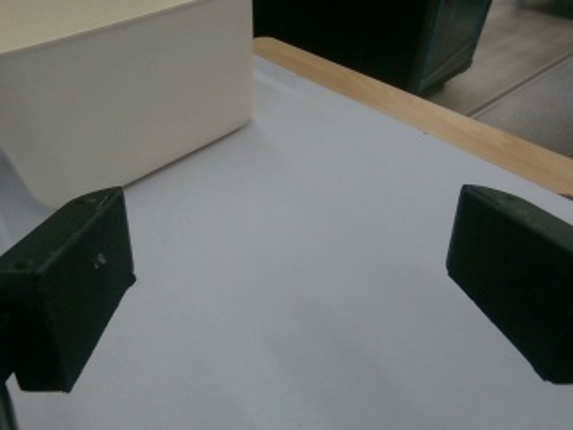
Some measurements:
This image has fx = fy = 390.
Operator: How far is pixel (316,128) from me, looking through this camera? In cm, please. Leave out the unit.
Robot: 44.2
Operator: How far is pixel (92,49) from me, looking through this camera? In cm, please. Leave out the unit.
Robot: 26.7
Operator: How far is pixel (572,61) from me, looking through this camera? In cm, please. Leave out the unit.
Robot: 219.4
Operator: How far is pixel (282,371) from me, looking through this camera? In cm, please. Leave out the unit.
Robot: 23.8
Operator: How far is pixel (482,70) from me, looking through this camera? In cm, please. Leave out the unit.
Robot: 213.2
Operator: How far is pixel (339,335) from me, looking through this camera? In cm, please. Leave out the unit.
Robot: 25.7
